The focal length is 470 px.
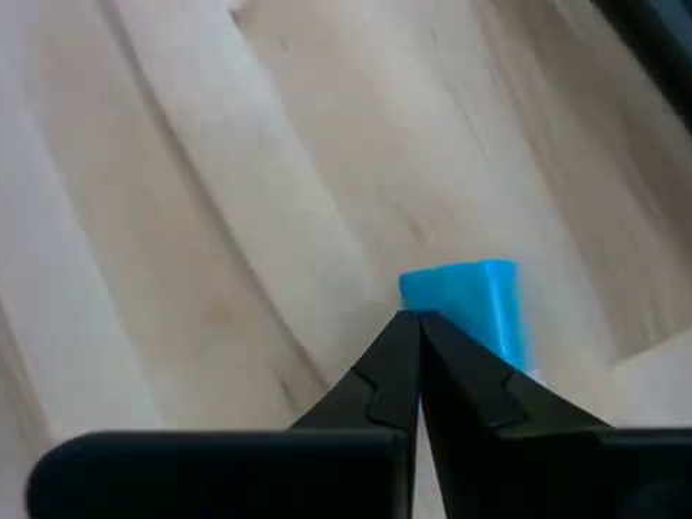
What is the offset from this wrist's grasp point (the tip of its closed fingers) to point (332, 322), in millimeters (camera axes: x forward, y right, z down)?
(32, -23, 1)

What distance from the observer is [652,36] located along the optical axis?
115 mm

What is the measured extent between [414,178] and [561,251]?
4.6 cm

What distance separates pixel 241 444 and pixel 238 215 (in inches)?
4.87

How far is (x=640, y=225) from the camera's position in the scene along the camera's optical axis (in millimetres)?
116

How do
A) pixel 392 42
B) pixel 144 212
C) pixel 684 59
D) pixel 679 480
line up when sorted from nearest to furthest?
pixel 679 480 < pixel 684 59 < pixel 392 42 < pixel 144 212

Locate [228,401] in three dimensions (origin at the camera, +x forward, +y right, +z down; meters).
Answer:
(0.149, -0.036, 0.044)

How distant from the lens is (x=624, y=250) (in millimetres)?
116

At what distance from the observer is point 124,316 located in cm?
16.4

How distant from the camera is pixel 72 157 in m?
0.18

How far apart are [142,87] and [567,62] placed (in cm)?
14.0

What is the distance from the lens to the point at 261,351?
0.15 meters

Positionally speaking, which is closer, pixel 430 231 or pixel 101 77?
pixel 430 231

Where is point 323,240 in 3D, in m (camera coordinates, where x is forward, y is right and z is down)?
(0.143, -0.006, -0.006)

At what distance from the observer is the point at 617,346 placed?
0.379ft

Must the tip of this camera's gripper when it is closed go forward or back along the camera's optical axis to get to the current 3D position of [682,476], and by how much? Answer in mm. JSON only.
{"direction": "back", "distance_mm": 75}

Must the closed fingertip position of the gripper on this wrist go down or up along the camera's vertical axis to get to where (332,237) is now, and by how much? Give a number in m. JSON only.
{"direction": "up", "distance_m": 0.025}

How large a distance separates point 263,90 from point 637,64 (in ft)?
0.36

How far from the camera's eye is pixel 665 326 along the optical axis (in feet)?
0.37

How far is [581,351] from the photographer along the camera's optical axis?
11.8 centimetres

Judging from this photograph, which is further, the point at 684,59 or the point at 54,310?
the point at 54,310

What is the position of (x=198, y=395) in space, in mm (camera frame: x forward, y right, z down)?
(153, -46, 43)

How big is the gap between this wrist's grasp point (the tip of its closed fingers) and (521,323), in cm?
3.2

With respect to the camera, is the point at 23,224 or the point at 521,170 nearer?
the point at 521,170

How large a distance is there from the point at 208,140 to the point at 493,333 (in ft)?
0.36

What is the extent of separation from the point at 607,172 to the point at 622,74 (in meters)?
0.03

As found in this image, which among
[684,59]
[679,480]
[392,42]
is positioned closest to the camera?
[679,480]
